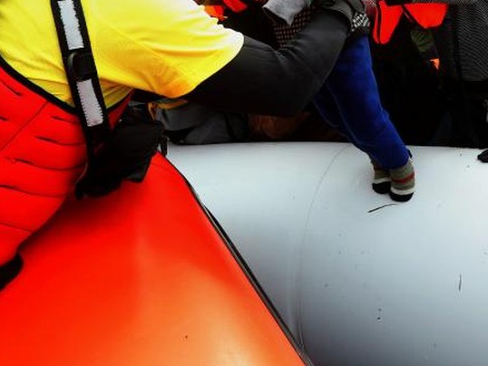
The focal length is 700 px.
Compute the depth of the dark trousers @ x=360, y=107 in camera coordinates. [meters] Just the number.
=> 1.61
